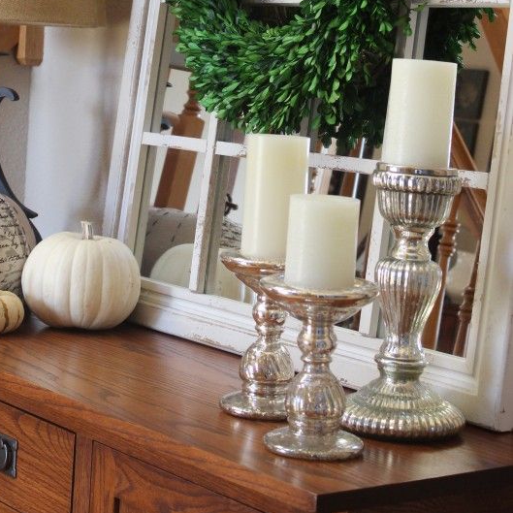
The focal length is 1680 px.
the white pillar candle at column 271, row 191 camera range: 196.8 centimeters
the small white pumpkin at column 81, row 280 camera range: 229.4 centimeters
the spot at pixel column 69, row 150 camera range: 275.3 centimeters
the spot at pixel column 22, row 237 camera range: 241.1 centimeters
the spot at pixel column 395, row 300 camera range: 193.9 centimeters
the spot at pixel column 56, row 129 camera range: 279.3 centimeters
